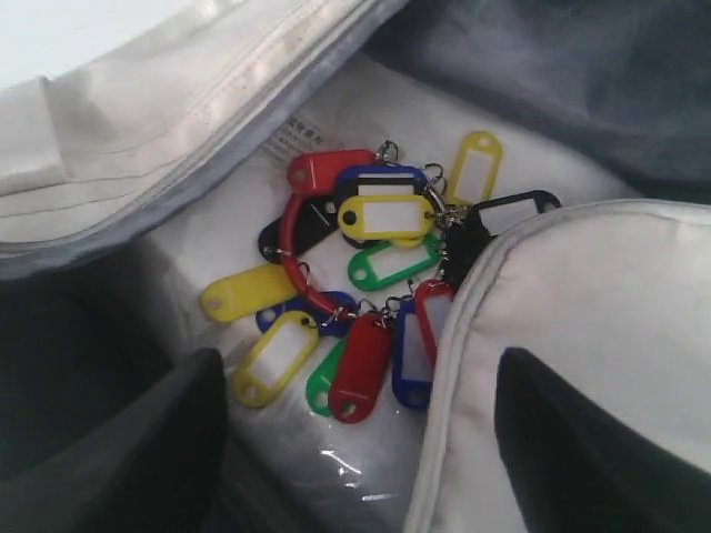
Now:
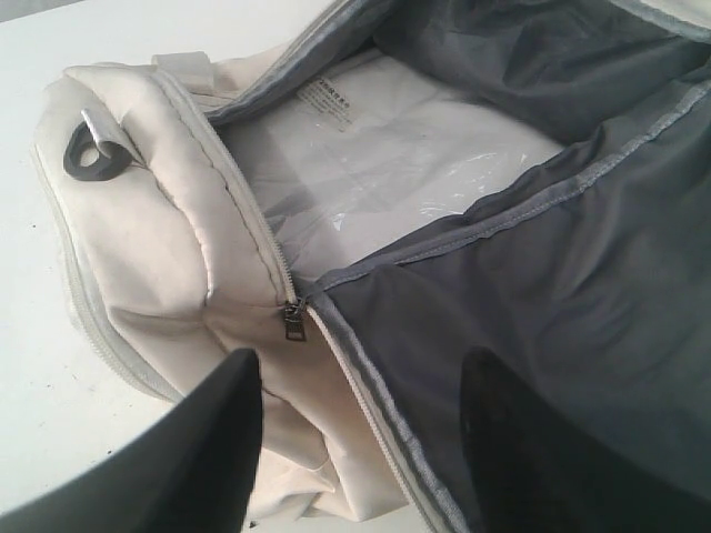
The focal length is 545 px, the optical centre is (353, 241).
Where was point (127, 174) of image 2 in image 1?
out of view
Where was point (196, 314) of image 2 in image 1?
out of view
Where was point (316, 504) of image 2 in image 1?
out of view
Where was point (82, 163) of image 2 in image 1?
out of view
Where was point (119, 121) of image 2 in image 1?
out of view
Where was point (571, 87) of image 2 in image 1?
[670, 110]
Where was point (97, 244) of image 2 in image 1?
out of view
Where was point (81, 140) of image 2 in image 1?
out of view
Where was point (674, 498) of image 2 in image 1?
on the gripper
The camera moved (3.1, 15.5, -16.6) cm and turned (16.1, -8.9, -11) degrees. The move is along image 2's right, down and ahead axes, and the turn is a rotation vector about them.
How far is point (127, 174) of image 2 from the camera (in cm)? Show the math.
Same point in image 1: out of view, so can't triangulate
Depth by eye: about 25.4 cm
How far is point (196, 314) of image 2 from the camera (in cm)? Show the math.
Same point in image 1: out of view, so can't triangulate
Depth by eye: about 23.6 cm
